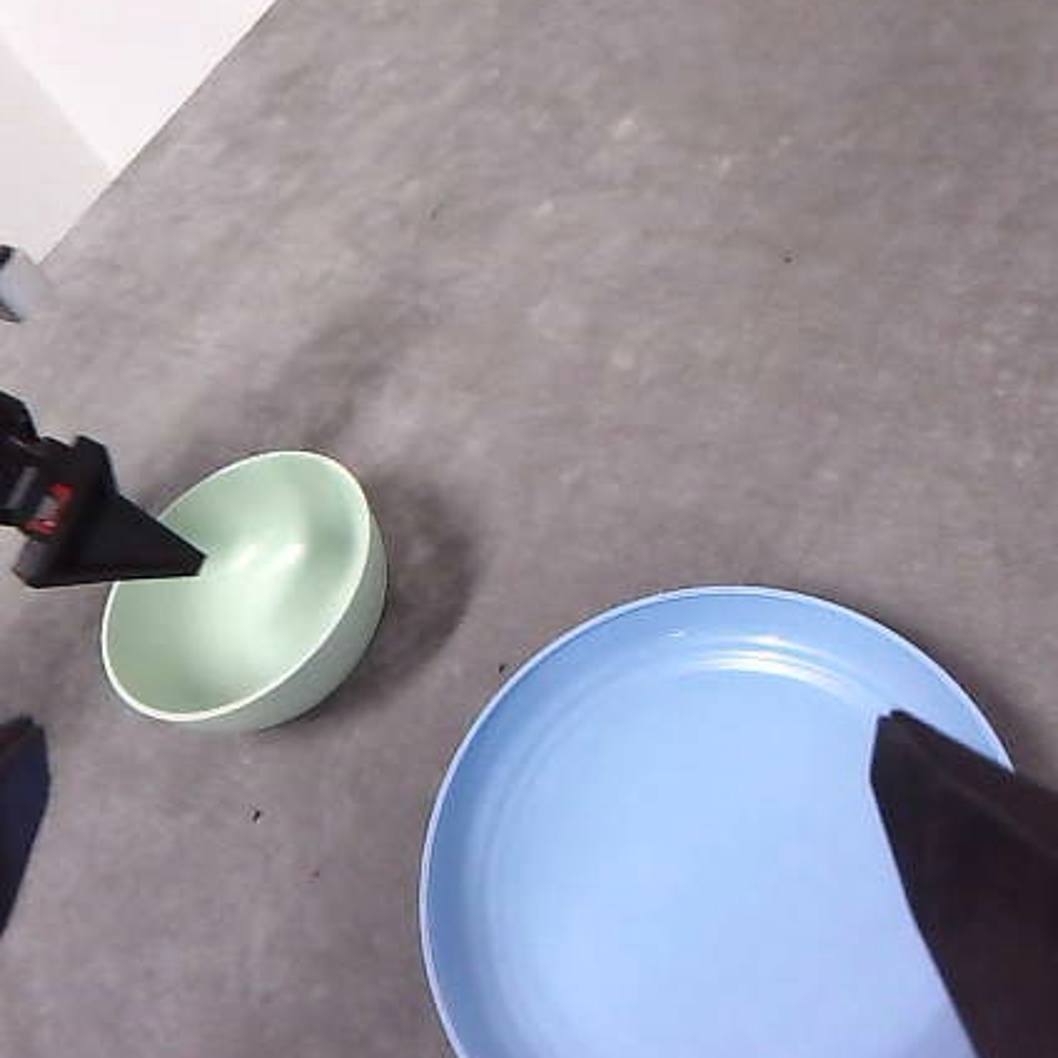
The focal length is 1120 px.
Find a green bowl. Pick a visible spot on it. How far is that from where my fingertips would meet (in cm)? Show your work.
Where the fingertips would meet: pixel (468, 751), depth ~ 12.3 cm
Green bowl: pixel (243, 645), depth ~ 53.3 cm
Ahead = object depth - fingertip depth = 53.3 - 12.3 = 41.0 cm
Right of the fingertips ~ -10.3 cm
Down from the fingertips ~ 4.8 cm
Total distance = sqrt(ahead**2 + right**2 + down**2) = sqrt(41.0**2 + (-10.3)**2 + 4.8**2) = 42.5 cm
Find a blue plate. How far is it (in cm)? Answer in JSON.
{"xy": [664, 897], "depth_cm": 38.4}
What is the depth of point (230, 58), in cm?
92.8
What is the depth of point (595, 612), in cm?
46.5
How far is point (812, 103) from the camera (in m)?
0.596
